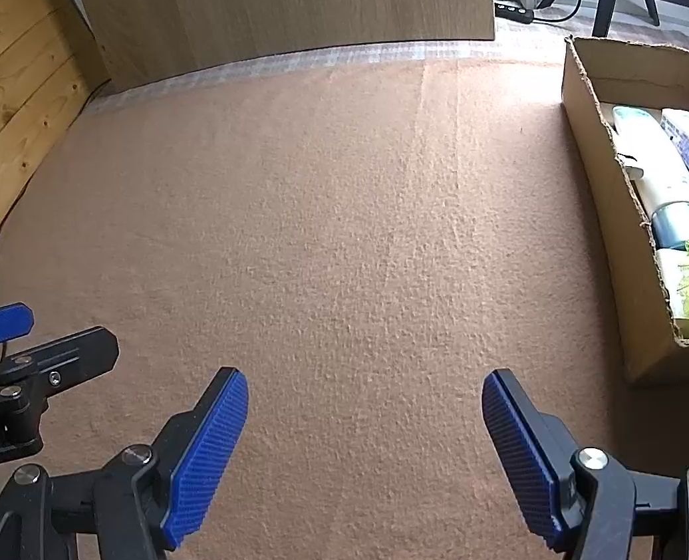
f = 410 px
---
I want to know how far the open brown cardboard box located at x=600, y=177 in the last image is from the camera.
roughly 211 mm
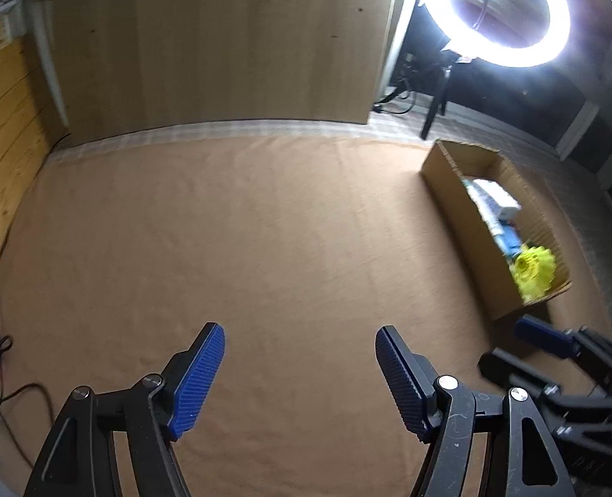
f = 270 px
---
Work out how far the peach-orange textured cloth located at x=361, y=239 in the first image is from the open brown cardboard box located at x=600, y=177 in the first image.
roughly 158 mm
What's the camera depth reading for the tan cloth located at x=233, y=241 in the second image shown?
roughly 282 mm
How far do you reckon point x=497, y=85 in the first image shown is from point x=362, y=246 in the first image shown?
roughly 206 mm
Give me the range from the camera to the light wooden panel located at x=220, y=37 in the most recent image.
roughly 285 mm
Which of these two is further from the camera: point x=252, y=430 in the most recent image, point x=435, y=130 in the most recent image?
point x=435, y=130 in the most recent image
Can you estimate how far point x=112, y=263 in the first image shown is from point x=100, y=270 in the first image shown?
roughly 15 mm
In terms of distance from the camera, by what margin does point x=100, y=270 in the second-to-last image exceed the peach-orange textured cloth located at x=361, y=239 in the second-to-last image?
roughly 49 mm
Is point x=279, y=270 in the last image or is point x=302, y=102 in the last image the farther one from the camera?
point x=302, y=102 in the last image
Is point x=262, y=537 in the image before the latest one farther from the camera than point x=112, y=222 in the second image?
no
